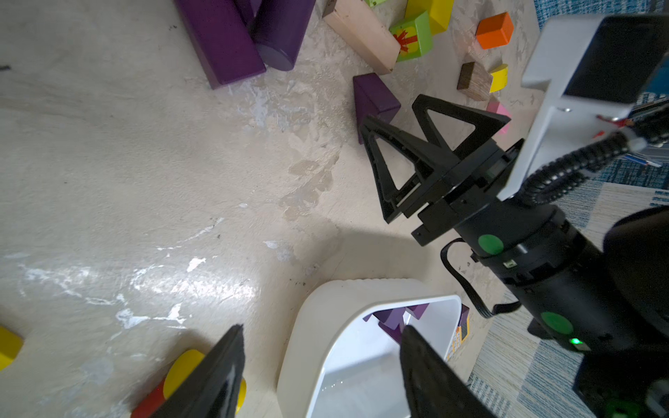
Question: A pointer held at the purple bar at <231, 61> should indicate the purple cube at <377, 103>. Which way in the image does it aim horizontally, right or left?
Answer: right

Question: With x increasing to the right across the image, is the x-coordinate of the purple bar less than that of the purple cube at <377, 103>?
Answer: yes

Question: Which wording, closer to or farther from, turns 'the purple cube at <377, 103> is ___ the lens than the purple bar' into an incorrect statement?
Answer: closer to

